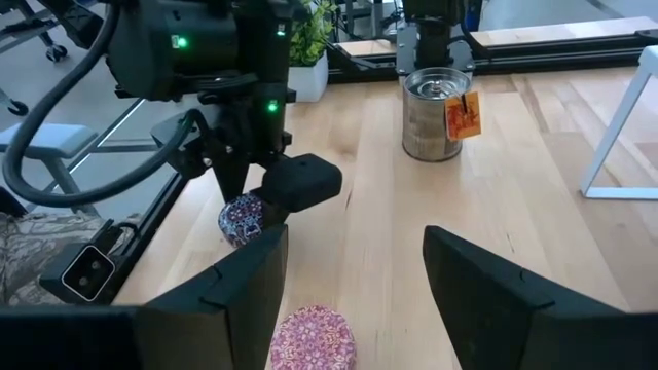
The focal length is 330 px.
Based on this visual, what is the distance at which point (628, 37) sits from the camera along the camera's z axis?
53.0 centimetres

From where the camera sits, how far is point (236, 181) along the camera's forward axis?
334 millimetres

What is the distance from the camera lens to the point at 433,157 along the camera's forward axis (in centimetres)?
41.1

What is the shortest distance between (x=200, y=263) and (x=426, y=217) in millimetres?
245

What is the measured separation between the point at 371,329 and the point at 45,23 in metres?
4.398

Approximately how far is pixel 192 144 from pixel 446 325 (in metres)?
0.224

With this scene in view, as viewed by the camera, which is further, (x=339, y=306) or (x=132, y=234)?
(x=132, y=234)

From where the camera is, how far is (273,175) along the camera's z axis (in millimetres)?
261

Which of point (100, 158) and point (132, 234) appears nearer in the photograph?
point (132, 234)

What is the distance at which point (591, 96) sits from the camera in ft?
1.530

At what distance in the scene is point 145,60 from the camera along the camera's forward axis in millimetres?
199

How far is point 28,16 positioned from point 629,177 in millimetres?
4673

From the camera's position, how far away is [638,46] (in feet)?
1.679

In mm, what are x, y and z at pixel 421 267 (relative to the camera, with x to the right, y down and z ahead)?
(87, 79, 314)

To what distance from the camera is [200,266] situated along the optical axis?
0.352 meters

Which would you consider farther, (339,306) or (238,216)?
(238,216)

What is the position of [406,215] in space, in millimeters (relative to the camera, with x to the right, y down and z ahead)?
(85, 34, 362)

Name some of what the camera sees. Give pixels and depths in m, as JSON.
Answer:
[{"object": "pink tin", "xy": [313, 337], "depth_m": 0.242}]
